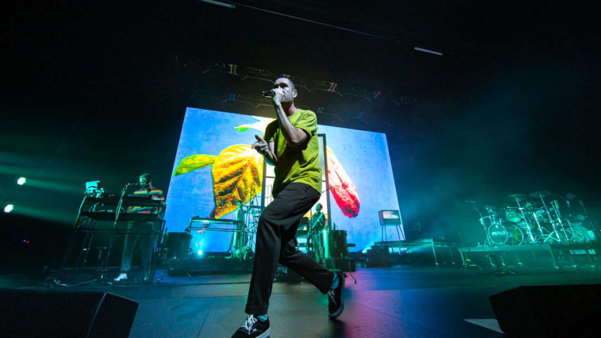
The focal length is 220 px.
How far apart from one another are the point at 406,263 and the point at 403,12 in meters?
6.97

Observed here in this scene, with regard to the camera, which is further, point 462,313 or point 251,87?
point 251,87

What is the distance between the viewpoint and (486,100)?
5.55m

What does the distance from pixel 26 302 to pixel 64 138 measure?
577 cm

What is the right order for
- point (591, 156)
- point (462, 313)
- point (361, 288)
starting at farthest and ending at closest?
point (591, 156) > point (361, 288) > point (462, 313)

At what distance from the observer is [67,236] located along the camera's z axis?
15.8 ft

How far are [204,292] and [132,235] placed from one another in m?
2.16

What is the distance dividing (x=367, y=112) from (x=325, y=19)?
12.8 ft

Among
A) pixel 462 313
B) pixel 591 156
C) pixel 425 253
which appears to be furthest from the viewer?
pixel 425 253

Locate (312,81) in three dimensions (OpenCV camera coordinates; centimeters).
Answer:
(38, -269, 661)

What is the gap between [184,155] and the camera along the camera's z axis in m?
6.07

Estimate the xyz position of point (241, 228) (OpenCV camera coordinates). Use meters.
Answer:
(-1.43, 1.45, 5.29)

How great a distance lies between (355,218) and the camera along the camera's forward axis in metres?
6.76

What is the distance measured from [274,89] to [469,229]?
7180 millimetres

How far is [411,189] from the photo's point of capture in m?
7.18

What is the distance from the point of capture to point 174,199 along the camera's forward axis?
5.58m

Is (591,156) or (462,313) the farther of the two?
(591,156)

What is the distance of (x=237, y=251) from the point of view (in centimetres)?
520

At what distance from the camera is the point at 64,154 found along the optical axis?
4.69 meters

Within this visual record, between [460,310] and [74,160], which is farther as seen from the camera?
[74,160]

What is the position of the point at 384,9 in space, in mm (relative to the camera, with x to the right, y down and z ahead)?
(1826, -3488, 4697)

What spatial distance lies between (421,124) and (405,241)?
379 cm

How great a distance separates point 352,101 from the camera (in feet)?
24.8
